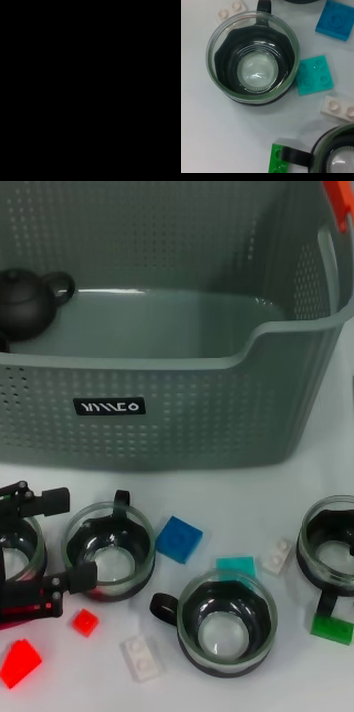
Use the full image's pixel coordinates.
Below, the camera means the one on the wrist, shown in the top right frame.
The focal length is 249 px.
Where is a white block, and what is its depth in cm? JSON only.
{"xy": [341, 107], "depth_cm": 22.5}
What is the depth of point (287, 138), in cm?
22.9
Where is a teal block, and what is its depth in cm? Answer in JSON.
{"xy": [315, 75], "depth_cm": 23.5}
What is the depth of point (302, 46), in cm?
25.3
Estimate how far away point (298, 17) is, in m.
0.261
